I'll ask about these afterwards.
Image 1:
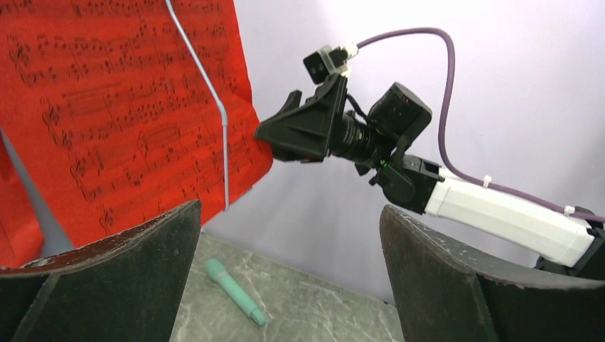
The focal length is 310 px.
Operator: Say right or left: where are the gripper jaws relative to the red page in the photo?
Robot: right
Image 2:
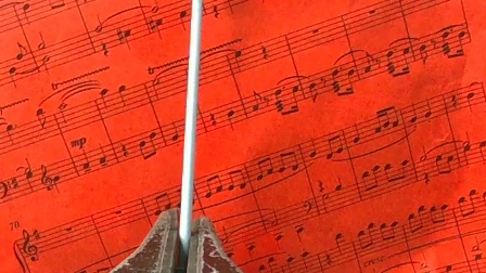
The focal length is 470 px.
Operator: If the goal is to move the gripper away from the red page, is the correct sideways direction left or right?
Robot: left
